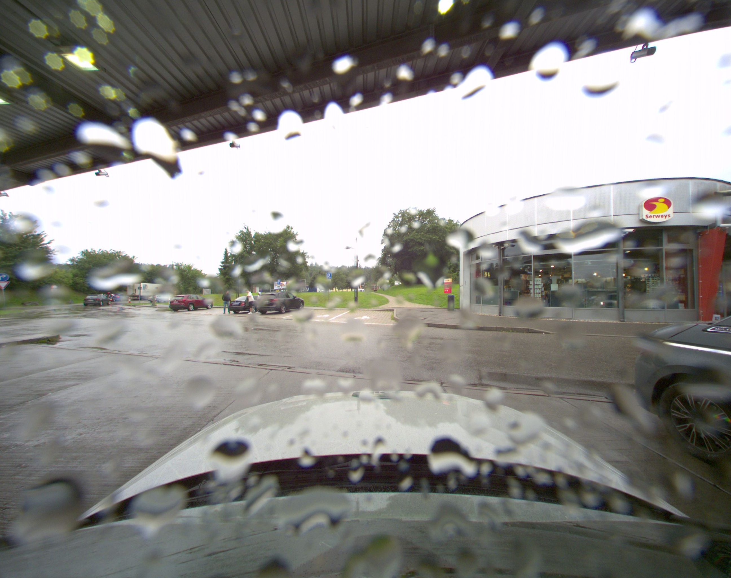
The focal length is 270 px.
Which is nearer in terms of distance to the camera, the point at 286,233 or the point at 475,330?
the point at 475,330

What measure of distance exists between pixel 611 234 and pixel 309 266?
49.6 meters

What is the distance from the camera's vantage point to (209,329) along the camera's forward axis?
37.0 feet

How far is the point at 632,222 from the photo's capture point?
34.5 feet

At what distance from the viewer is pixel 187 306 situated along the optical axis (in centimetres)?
2710

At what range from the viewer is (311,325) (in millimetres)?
12719

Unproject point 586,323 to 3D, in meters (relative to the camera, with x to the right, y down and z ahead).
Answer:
(8.34, 1.37, 10.58)

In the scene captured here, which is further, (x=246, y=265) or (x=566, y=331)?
(x=246, y=265)

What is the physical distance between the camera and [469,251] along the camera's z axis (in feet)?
55.1

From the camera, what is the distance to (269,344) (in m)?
7.84

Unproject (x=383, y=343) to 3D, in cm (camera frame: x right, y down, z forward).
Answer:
(38, 159, 779)

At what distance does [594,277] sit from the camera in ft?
72.4

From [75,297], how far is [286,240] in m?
39.2

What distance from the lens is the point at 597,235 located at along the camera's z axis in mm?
11851

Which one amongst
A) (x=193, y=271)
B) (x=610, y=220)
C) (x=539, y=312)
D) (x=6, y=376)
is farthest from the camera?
(x=193, y=271)

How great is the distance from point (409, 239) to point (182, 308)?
2957 centimetres

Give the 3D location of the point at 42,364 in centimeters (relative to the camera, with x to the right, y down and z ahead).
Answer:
(-711, 165, 592)

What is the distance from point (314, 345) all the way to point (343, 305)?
1789 cm

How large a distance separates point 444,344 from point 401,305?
1465 centimetres

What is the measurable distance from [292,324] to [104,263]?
65.6m

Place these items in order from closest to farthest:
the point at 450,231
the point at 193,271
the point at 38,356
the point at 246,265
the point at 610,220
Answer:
the point at 38,356
the point at 610,220
the point at 450,231
the point at 246,265
the point at 193,271

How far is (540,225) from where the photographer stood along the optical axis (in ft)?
39.6

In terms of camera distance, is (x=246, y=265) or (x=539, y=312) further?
(x=246, y=265)
